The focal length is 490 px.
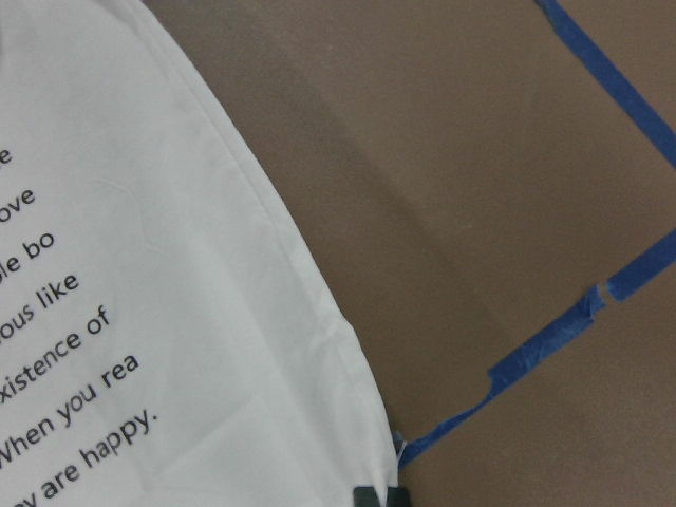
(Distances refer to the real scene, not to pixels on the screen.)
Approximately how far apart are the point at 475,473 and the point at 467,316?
0.062 meters

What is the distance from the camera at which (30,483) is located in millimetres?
205

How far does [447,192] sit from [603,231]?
66mm

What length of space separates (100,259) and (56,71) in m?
0.094

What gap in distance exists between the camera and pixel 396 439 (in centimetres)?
19.8

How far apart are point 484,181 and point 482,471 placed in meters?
0.119

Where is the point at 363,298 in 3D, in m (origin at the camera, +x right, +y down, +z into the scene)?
(0.010, 0.020, 0.207)

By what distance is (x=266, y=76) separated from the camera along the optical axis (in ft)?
0.734

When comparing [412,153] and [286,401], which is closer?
[286,401]

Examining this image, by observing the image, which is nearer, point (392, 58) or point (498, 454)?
point (498, 454)

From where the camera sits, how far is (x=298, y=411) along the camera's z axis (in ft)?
0.624

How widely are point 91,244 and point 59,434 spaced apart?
0.082 metres

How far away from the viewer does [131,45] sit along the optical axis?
8.93 inches

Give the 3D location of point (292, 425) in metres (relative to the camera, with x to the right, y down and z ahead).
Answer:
(-0.019, 0.068, 0.191)

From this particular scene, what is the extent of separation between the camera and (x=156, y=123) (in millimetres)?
219

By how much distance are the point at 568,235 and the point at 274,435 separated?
146 millimetres

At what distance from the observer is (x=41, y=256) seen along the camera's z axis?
21.8cm

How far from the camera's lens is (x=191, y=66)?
222 millimetres

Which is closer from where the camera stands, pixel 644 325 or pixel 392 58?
pixel 644 325

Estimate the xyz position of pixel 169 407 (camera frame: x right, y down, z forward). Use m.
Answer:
(-0.071, 0.065, 0.205)

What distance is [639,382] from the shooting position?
19.3 centimetres
